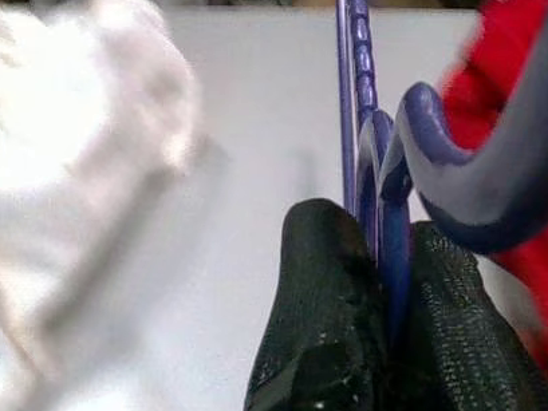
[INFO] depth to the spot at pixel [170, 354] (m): 0.245
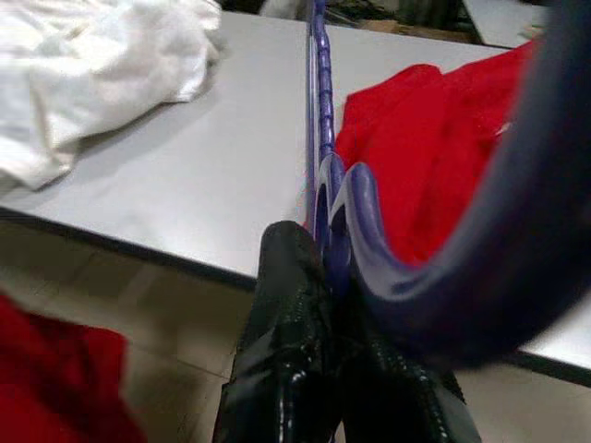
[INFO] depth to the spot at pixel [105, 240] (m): 0.278
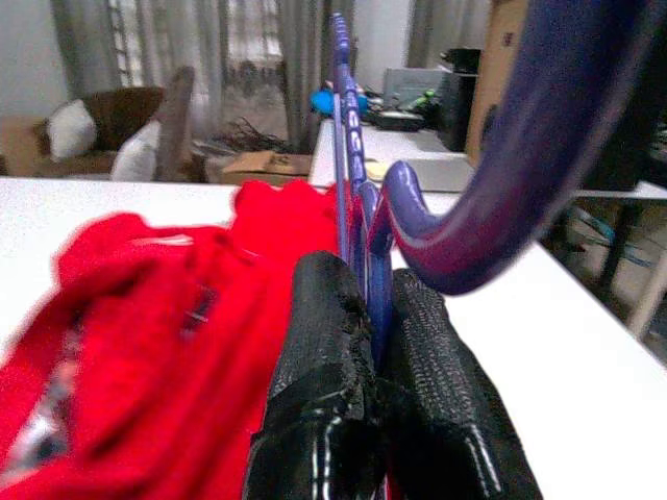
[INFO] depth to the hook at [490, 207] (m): 0.043
